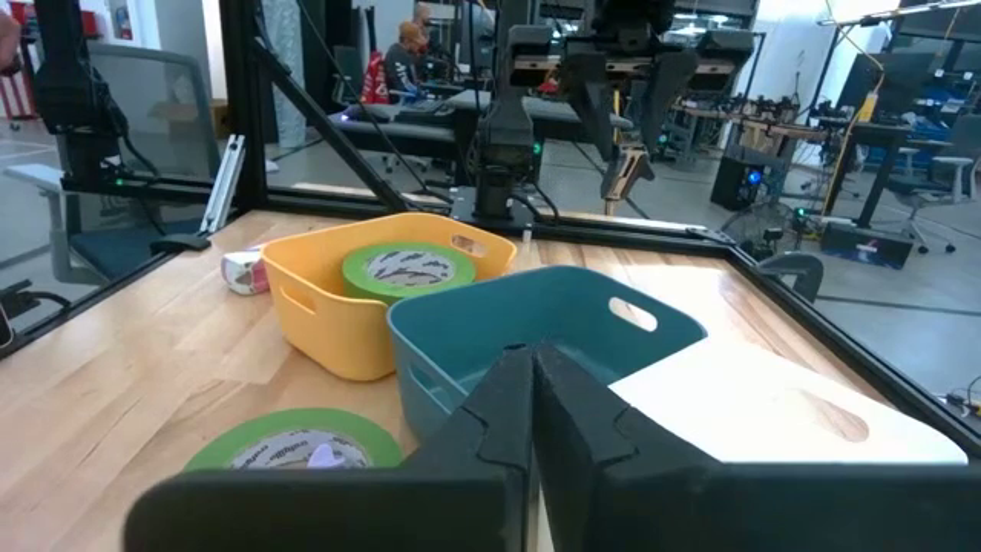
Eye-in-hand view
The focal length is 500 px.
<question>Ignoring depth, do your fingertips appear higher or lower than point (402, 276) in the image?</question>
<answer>The fingertips are lower in the image.</answer>
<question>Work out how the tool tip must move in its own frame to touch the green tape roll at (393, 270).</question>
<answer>Using the gripper's own axes, the move from the fingertips to the green tape roll at (393, 270) is 3.7 inches to the left, 3.6 inches down and 12.3 inches forward.</answer>
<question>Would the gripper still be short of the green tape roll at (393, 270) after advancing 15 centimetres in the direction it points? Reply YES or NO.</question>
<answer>YES</answer>
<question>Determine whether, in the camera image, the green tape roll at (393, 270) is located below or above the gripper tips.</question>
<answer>In the camera image, the green tape roll at (393, 270) is above the gripper tips.</answer>
